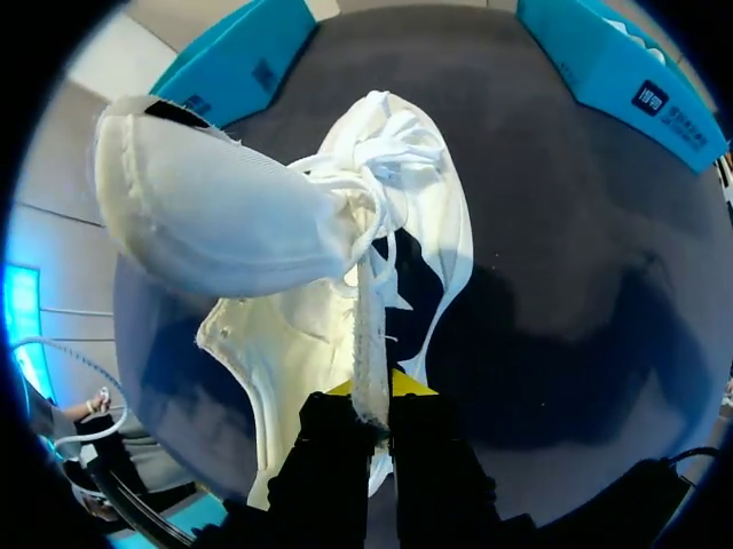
- the spot at (247, 432) depth value: 208 mm
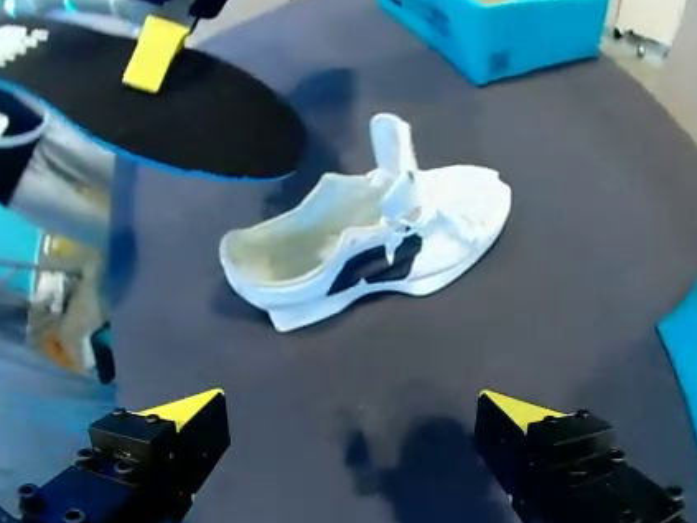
- the spot at (384, 449) depth value: 295 mm
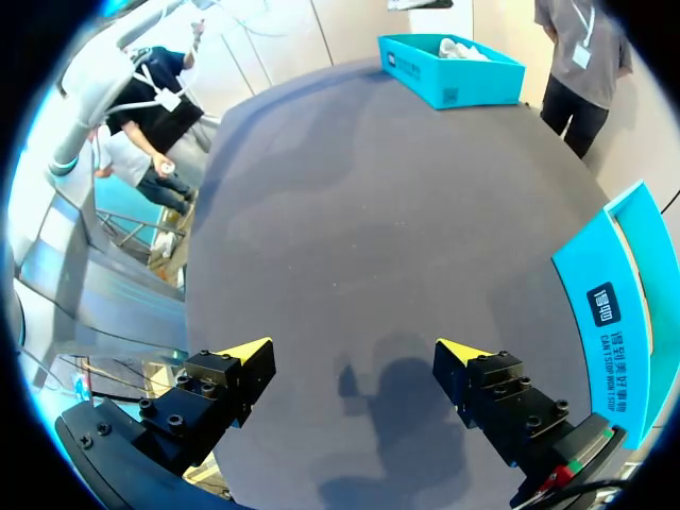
- the spot at (271, 295) depth value: 319 mm
